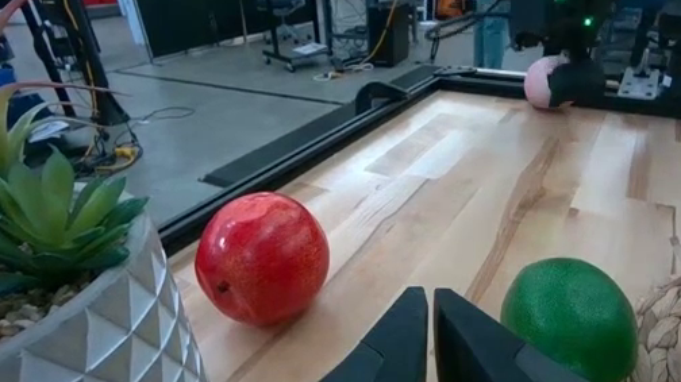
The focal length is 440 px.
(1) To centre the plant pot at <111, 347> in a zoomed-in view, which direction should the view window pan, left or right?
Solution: left
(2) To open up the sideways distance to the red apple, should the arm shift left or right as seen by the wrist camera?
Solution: right
